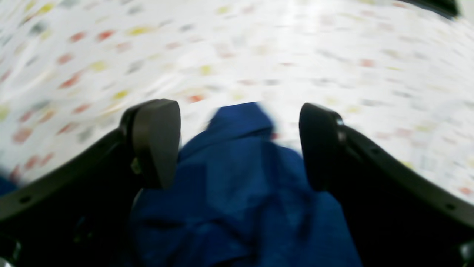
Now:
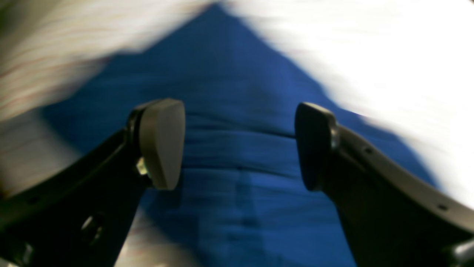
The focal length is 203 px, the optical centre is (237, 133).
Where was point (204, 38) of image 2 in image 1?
out of view
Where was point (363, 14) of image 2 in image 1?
[184, 79]
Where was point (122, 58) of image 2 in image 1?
out of view
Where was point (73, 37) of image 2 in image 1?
out of view
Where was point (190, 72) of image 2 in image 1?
out of view
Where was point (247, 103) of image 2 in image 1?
out of view
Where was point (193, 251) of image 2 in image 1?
out of view
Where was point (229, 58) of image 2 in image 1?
out of view
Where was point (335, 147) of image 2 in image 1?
on the gripper
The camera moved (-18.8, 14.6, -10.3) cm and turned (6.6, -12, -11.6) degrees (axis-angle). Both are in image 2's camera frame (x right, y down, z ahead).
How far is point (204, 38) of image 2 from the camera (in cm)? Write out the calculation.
In image 1: out of view, so can't triangulate
Depth by eye ≈ 30.5 cm
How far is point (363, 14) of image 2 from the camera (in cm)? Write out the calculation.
In image 1: (184, 79)
Lens distortion: small
Corrected for the turn = (184, 79) rotated by (-6.6, 12, 11.6) degrees = (237, 100)
Parallax in x = 237 - 363 = -126 px
Pixels from centre = 237 - 237 = 0 px
Depth = (focal length * move right - pixels from centre * move ahead) / parallax = (203 * (-18.8) - 0 * (-10.3)) / (-126) = (-3816.4 - 0) / (-126) = -3816.4 / (-126) = 30.3 cm
